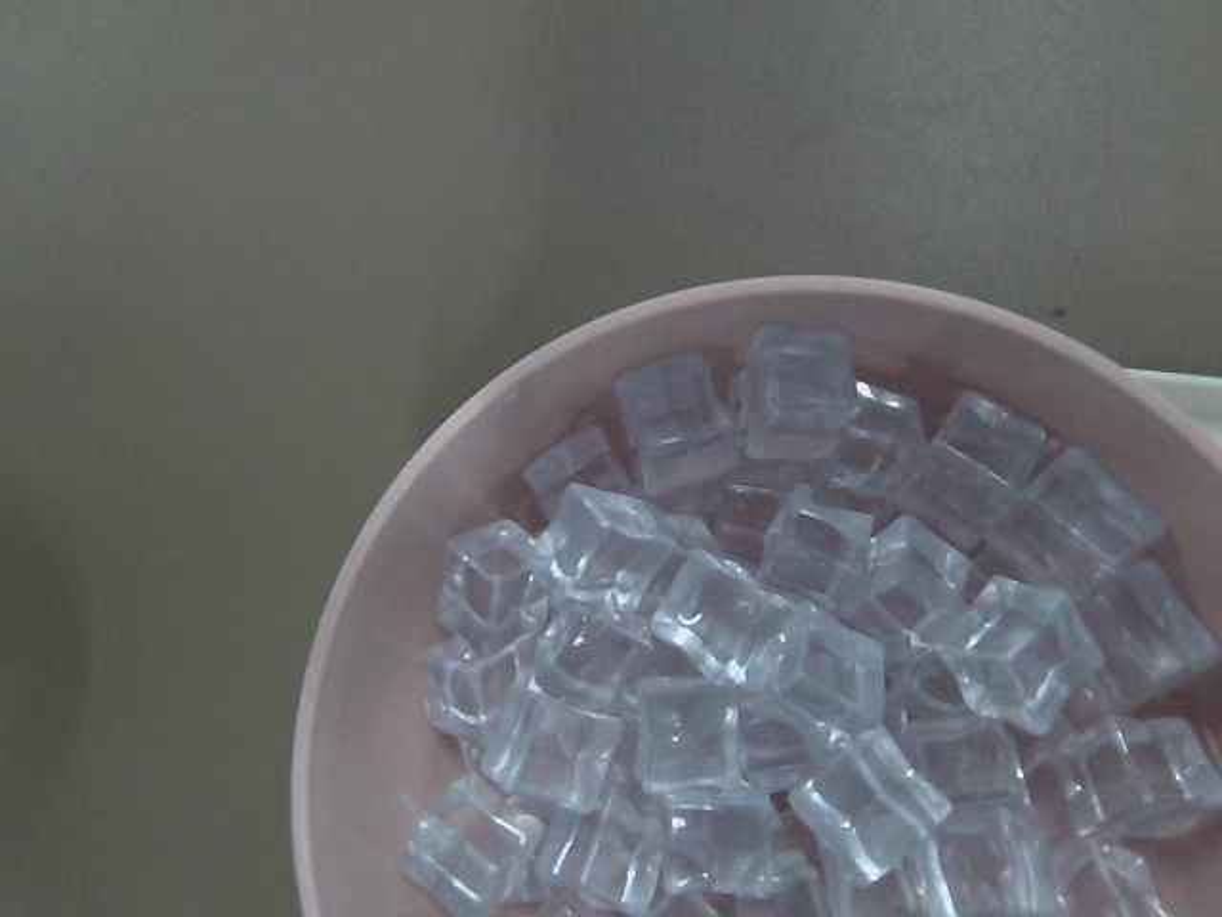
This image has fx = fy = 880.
**Question:** What would the coordinates of the ice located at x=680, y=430 be in the camera's reference frame (x right, y up, z backward), in inches?
**Answer:** (0.6, 0.2, -7.9)

